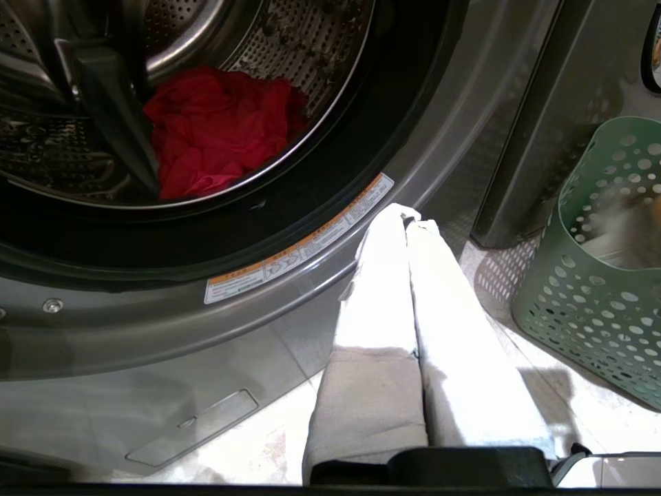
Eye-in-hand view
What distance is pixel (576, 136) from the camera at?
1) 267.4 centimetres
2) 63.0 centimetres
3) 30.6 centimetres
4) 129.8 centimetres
2) 63.0 centimetres
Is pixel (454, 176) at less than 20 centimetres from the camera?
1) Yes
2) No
2) No
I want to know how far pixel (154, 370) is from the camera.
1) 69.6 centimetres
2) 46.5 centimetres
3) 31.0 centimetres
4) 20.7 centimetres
2) 46.5 centimetres
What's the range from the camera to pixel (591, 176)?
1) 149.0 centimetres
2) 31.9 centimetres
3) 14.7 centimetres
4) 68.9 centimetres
4) 68.9 centimetres
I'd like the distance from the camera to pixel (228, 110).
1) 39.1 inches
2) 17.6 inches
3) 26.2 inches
3) 26.2 inches
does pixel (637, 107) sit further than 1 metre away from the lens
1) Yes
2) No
2) No
